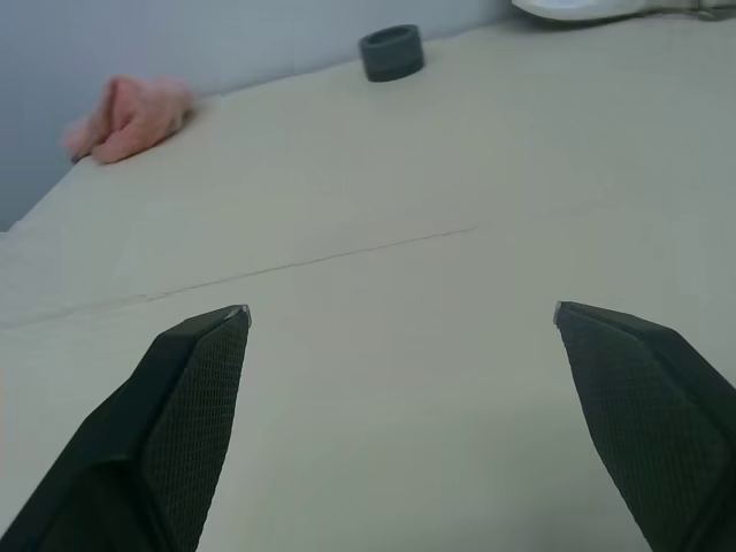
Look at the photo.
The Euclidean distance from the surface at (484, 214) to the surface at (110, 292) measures 24 centimeters.
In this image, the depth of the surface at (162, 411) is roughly 6 centimeters.
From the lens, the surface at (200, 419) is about 7 centimeters away.
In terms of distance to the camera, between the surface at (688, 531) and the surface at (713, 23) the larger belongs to the surface at (713, 23).
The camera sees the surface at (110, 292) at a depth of 30 centimeters.
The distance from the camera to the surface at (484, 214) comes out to 25 centimeters.
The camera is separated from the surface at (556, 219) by 23 centimeters.
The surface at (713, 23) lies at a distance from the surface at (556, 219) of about 29 centimeters.
